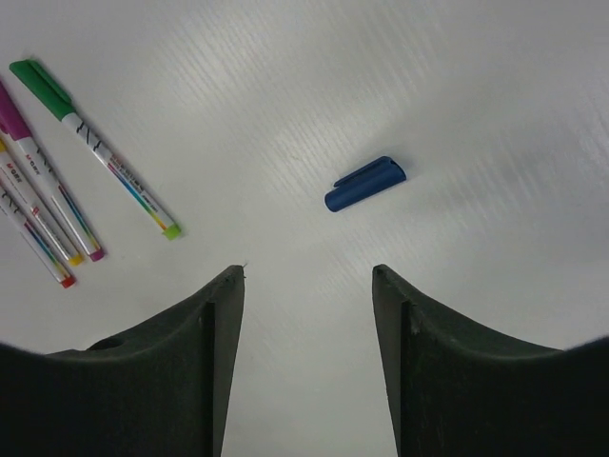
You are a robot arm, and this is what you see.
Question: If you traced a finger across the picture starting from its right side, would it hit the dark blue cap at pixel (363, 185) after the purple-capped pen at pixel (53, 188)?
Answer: no

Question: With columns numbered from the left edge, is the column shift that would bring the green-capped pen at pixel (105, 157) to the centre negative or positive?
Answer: positive

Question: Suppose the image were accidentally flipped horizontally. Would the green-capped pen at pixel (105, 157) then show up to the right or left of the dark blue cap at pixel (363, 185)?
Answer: right

